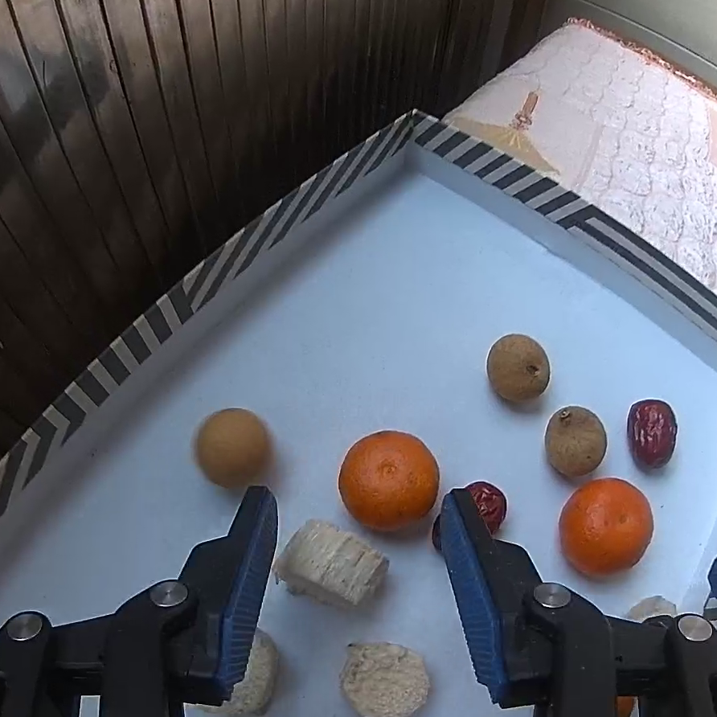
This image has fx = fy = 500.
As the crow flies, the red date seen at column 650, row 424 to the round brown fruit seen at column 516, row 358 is 2.4 in.
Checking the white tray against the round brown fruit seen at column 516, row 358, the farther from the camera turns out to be the white tray.
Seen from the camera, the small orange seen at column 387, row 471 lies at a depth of 5.8 in.
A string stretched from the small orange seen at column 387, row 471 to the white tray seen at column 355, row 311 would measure 3.1 in.
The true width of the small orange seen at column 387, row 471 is 1.2 in.
